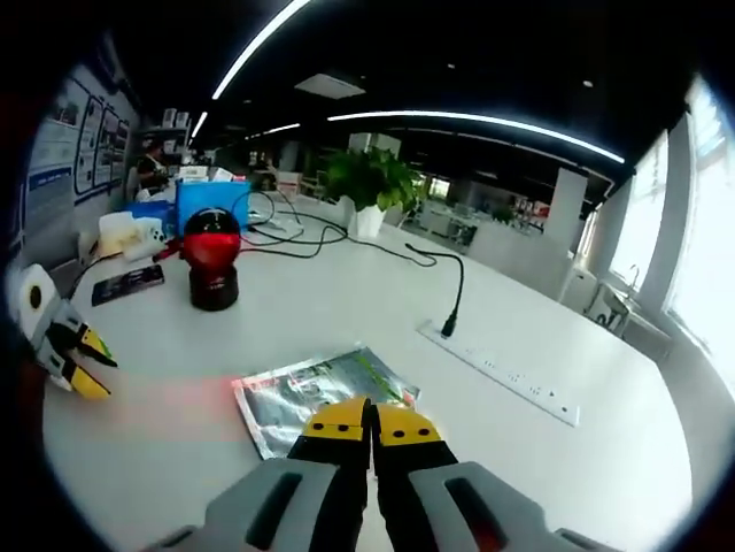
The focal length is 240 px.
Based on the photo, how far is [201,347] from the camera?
8.75 inches

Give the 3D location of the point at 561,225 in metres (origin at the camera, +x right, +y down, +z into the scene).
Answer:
(3.716, -1.187, 3.920)

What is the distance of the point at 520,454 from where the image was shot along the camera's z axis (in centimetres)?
17.8

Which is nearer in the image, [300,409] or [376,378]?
[300,409]

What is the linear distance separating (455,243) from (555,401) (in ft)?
13.654

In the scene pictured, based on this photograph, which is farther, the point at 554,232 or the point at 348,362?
the point at 554,232

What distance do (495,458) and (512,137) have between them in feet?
16.676

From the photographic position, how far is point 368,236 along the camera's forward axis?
84.3 cm

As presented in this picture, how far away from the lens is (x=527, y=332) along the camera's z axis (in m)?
0.438

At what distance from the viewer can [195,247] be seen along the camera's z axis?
0.243m

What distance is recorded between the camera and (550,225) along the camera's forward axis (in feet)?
13.323

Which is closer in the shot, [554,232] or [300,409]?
[300,409]

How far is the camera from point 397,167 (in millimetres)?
702

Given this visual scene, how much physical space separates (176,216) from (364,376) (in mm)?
661

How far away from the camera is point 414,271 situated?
618 millimetres

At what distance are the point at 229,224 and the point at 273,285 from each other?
0.486 ft

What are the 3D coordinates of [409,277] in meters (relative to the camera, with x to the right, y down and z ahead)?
(0.067, -0.014, 0.570)

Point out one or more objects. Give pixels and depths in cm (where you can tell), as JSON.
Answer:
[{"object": "table", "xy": [551, 483]}, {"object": "scanner", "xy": [213, 257], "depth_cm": 26.5}]
